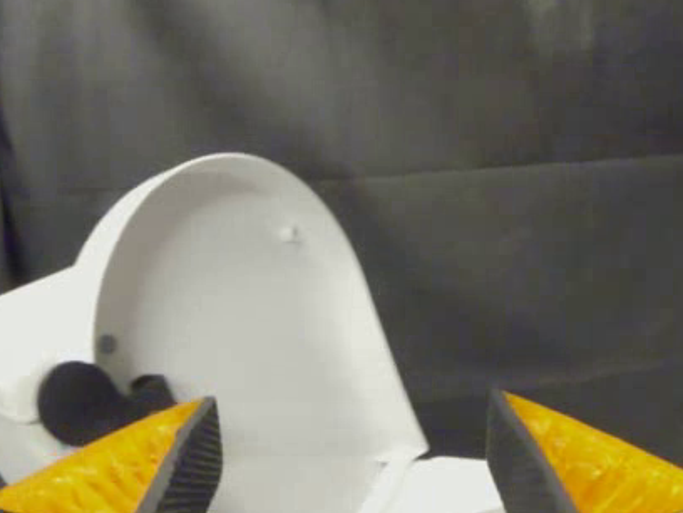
Estimate the distance from the camera to point (159,131).
[A] 66.0 centimeters
[B] 21.4 centimeters
[C] 115.8 centimeters
[D] 37.6 centimeters
A
Guess how far point (571,262) is from the lens.
[A] 71.3 centimeters
[B] 39.6 centimeters
[C] 128.4 centimeters
A
Can you tell how far point (367,22) is from the camera?
[A] 29.1 centimeters
[B] 14.0 centimeters
[C] 60.6 centimeters
C
How far does point (461,72) lie from the point of view of this shot?
[A] 130.2 centimeters
[B] 62.9 centimeters
[C] 30.4 centimeters
B
Tell me the distance from the camera to point (161,59).
[A] 62.8 centimeters
[B] 179.1 centimeters
[C] 89.0 centimeters
[D] 126.3 centimeters
A
